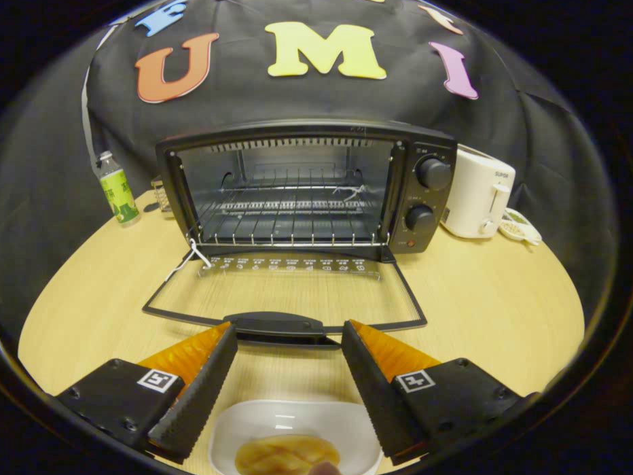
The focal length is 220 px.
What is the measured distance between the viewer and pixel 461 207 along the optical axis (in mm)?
303

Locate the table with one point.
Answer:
(497, 298)

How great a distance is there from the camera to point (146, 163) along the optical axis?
51.4 cm

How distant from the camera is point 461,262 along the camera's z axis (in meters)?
0.280

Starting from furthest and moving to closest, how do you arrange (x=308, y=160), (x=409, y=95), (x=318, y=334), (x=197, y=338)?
(x=409, y=95) → (x=308, y=160) → (x=318, y=334) → (x=197, y=338)

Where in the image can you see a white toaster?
(478, 193)

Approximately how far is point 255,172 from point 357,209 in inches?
9.24

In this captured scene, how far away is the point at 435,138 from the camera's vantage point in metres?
0.175

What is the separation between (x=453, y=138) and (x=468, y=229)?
0.690ft

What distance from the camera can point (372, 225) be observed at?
282 mm

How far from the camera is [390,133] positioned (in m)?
0.179

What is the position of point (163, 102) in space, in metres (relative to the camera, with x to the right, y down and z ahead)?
(-0.447, -0.484, 0.404)

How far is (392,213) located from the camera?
0.790 ft

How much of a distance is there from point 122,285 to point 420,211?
0.424 metres

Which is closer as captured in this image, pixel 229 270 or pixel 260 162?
pixel 229 270

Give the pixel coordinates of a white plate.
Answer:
(293, 417)

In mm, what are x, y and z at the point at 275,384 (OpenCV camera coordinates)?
(-32, 149, 148)

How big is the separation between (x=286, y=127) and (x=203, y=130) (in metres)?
0.091

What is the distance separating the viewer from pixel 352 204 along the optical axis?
0.341 meters

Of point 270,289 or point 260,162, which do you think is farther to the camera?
point 260,162
